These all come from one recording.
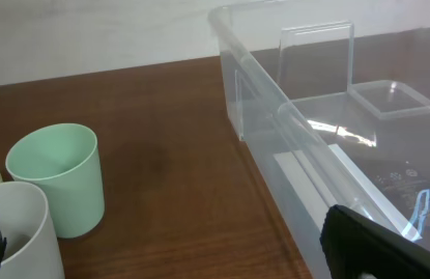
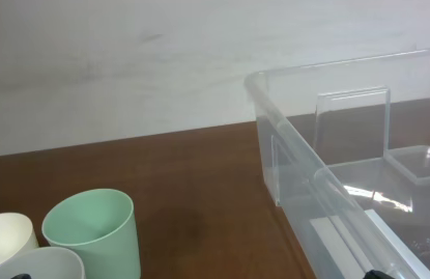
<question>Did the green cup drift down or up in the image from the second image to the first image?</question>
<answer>Up</answer>
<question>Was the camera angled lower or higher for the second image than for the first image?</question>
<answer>Higher</answer>
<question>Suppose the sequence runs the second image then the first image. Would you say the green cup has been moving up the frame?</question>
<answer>Yes</answer>
